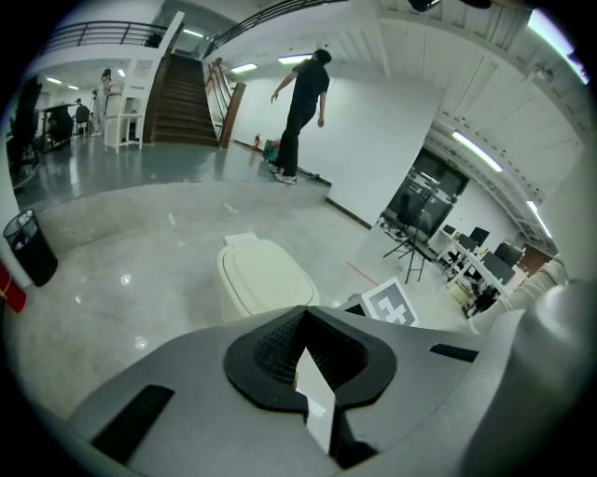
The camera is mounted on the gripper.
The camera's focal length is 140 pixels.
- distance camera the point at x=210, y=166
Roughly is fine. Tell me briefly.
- From the viewpoint of this photo, the point at x=210, y=166 is 1.2 meters away.
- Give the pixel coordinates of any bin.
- x=267, y=278
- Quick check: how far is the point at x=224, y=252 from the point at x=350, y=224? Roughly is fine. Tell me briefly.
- Measured point to point, the point at x=224, y=252 and the point at x=350, y=224 are 2.1 meters apart.
